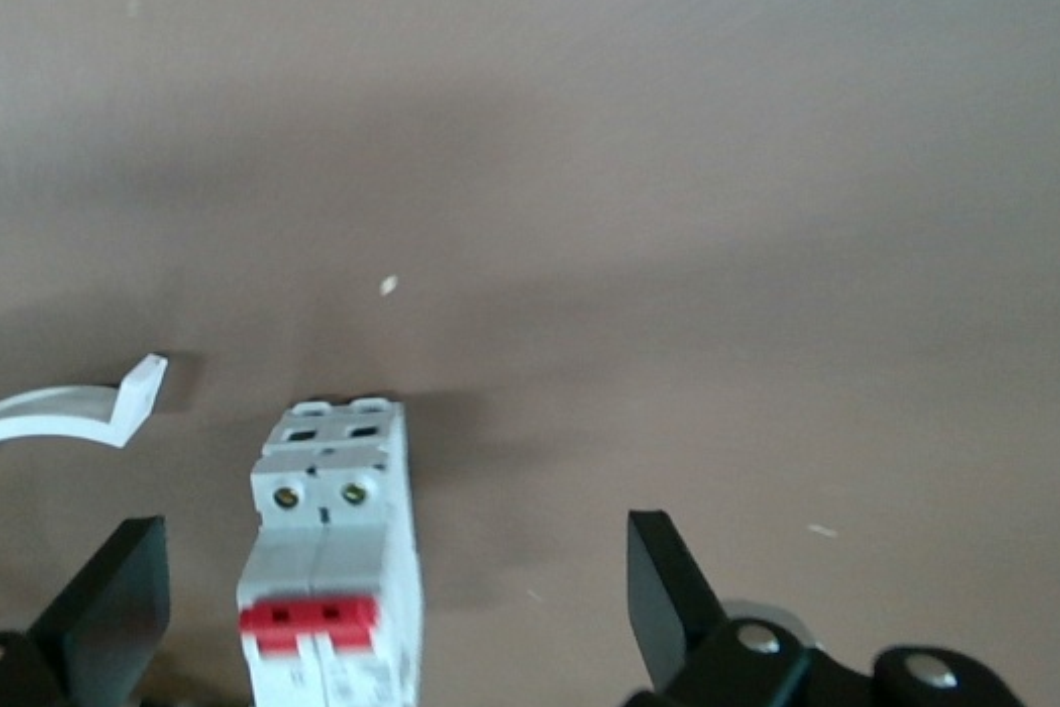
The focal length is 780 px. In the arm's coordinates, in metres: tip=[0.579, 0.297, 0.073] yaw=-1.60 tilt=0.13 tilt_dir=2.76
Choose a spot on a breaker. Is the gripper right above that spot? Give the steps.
Breaker: pixel (326, 564)
Going straight down, the gripper lands at: (421, 381)
Gap right in the picture ≈ -0.020 m
Gap up in the picture ≈ -0.022 m
Picture right, in the arm's axes = (cos(yaw), sin(yaw)) = (cos(-1.60), sin(-1.60)) = (-0.029, -1.000)
Picture up, in the arm's axes = (-sin(yaw), cos(yaw)) = (1.000, -0.029)
Move = gap right × picture right + gap up × picture up = -0.020 × (-0.029, -1.000) + (-0.022) × (1.000, -0.029) = (-0.021, 0.021) m
New position = tip + move = (0.579, 0.297) + (-0.021, 0.021) = (0.558, 0.318) m
Distance to move = √((-0.021)² + 0.021²) = 0.030 m
Lined up (within 0.02 m)? 0.030 ≥ 0.02, so no
